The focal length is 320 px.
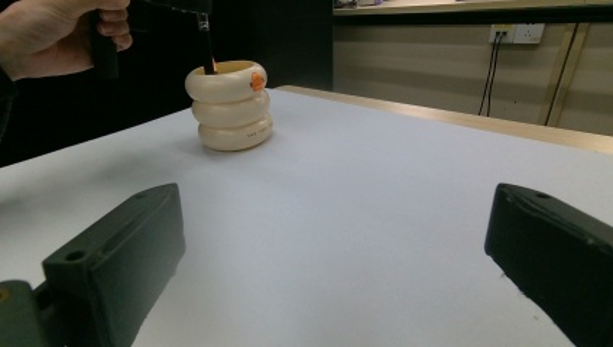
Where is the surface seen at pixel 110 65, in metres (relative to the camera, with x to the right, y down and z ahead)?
(-0.220, -0.121, 0.351)

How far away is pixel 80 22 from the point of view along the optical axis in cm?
32.7

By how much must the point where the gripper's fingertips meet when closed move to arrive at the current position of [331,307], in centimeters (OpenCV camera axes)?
(0.7, 7.8, 8.6)

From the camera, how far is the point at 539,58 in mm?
1188

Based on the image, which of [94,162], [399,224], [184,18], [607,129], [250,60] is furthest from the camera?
[607,129]

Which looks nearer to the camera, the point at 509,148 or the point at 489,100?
the point at 509,148

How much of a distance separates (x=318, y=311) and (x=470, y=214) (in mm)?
153

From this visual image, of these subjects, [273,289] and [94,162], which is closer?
[273,289]

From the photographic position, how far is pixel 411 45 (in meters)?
1.465

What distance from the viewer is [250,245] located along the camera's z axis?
10.02 inches

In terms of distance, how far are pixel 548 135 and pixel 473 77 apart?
1086 mm

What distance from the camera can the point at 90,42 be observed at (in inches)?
13.44

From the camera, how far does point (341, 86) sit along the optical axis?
181.5cm

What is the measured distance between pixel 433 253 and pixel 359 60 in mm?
1601

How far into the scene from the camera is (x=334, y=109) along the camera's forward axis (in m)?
0.515

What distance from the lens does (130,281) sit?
64 millimetres

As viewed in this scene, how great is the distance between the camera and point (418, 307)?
0.192 meters

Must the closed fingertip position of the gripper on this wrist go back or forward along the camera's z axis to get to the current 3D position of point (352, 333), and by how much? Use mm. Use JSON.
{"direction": "forward", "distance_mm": 69}

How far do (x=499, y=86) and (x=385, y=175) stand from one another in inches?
50.25

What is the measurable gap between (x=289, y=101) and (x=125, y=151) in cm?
27.7

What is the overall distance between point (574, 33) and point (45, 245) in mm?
1549

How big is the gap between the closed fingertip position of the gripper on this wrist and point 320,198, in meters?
0.189

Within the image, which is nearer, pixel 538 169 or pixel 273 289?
pixel 273 289

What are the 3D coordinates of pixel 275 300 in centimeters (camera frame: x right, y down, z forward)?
(-2.0, 8.4, 20.7)

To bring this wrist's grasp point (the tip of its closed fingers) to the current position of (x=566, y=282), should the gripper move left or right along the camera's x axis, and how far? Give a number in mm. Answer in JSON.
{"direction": "right", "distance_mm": 45}

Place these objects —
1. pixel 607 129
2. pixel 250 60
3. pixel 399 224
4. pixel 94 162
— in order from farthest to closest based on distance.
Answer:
pixel 607 129
pixel 250 60
pixel 94 162
pixel 399 224

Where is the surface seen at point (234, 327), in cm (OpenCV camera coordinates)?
(-4.4, 9.5, 19.2)
